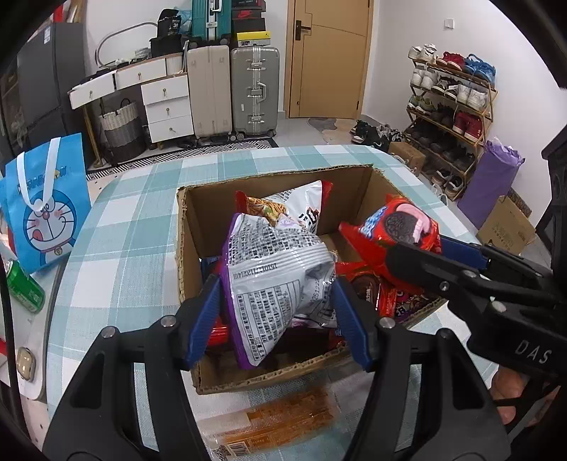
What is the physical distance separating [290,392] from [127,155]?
2.390 m

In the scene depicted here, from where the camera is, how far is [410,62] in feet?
5.176

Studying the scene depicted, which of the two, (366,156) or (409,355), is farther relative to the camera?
(366,156)

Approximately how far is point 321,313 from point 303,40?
275.6 centimetres

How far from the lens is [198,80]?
1.545 m

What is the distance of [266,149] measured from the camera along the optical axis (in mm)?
594

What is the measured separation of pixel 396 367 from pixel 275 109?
7.192ft

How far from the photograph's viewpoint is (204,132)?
1.924m

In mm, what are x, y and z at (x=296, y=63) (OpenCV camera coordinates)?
(232, -1841, 2050)

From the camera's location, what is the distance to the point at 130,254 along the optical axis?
1.021ft

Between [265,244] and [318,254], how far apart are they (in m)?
0.031

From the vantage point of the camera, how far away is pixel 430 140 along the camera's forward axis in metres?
1.543

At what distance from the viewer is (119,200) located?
0.418 meters

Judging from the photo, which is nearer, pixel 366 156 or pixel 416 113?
pixel 366 156

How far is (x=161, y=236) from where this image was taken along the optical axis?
34.5cm

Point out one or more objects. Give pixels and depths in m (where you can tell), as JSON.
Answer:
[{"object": "open cardboard box", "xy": [193, 220], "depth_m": 0.232}, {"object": "green can", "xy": [25, 287]}, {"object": "blue Doraemon bag", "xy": [50, 202]}]

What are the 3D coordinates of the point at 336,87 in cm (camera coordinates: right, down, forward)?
(76.8, -173.6, 235.3)

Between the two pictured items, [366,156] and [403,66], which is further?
[403,66]
